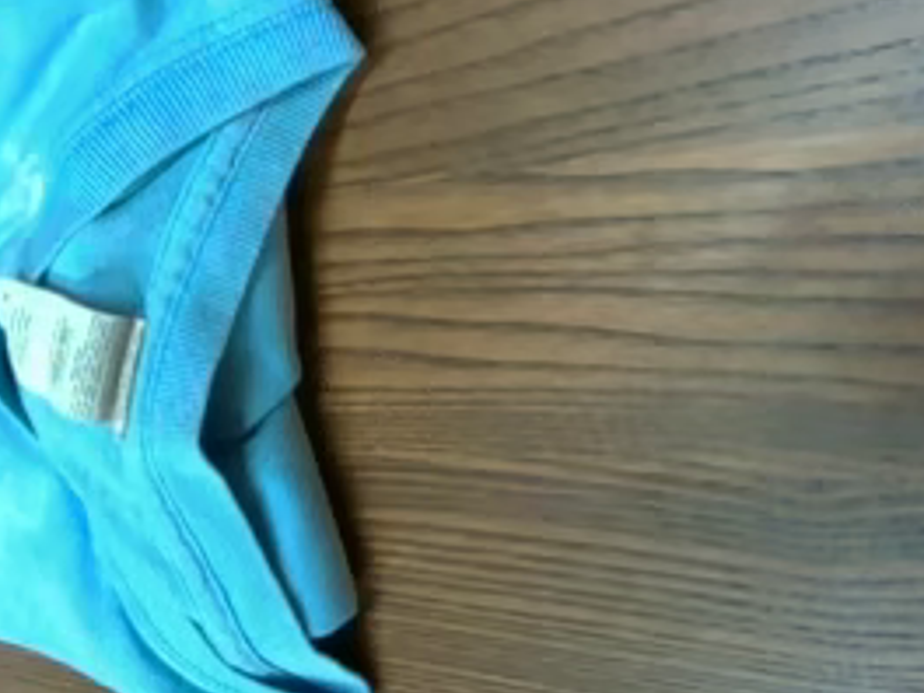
Determine the physical width of the white care label at column 75, row 348. (Unit: cm) Digits only.
Answer:
3.6
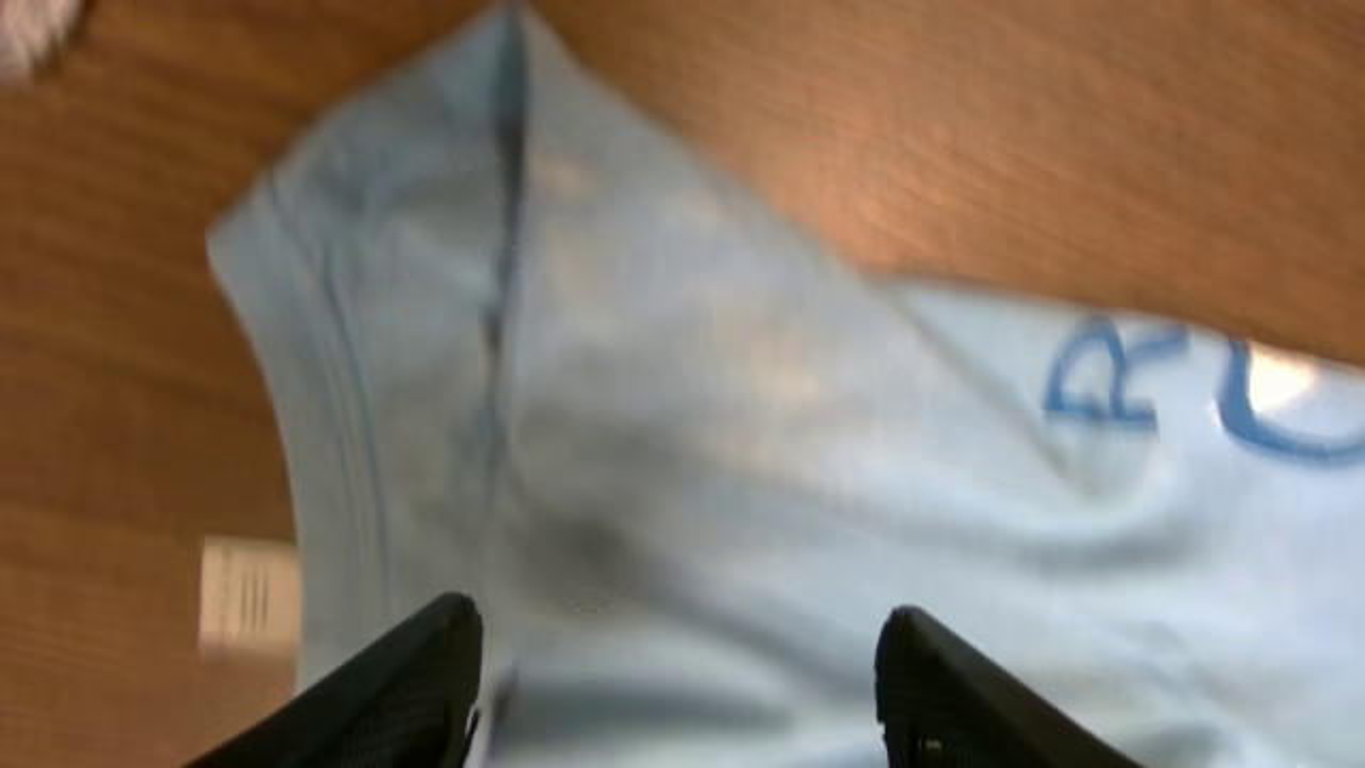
Determine the physical width of the small white label at column 248, row 574. (Unit: cm) Digits only.
Answer:
2.3
